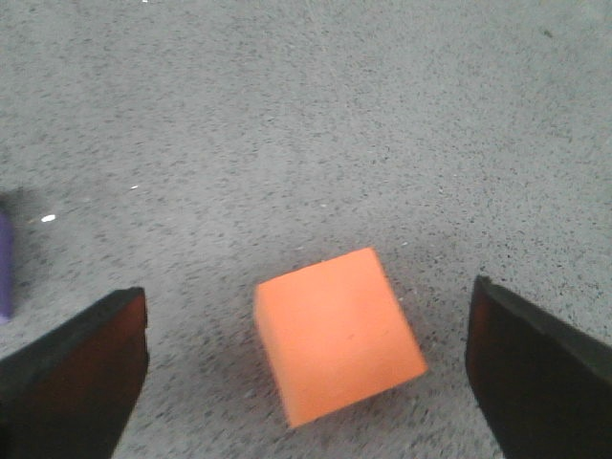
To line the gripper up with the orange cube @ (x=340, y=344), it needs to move 0.6 in to the right.
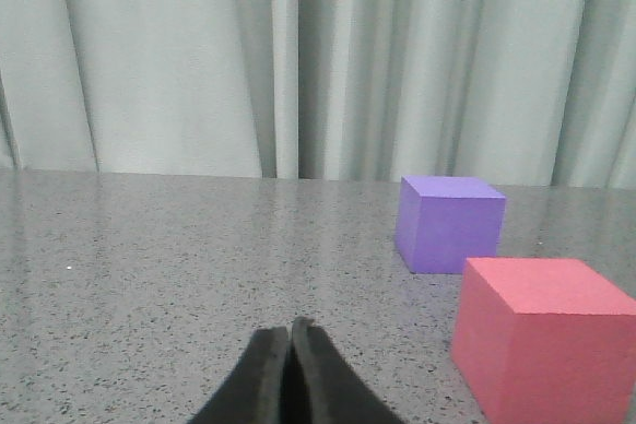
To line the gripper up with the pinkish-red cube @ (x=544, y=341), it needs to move 4.3 in to the right.
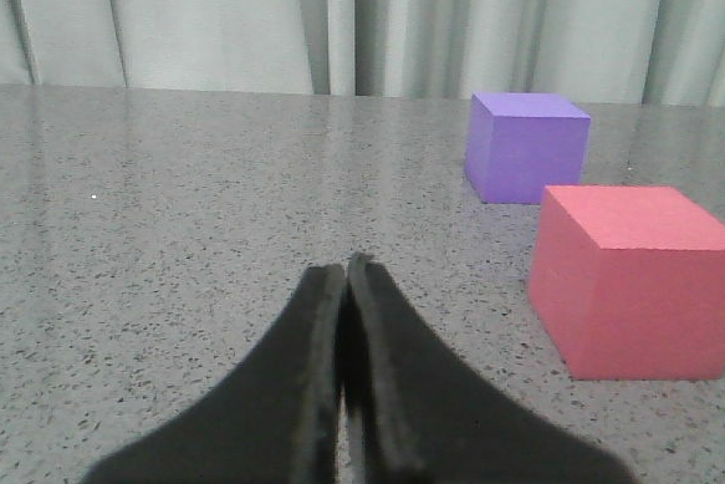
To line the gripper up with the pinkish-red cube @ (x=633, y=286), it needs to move 4.3 in to the right.
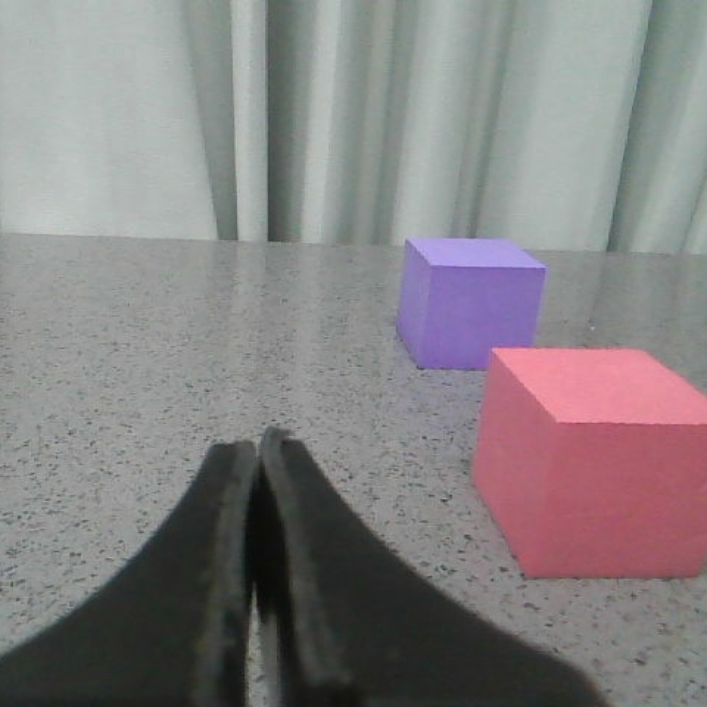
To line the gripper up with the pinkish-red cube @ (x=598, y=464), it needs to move 4.3 in to the right.
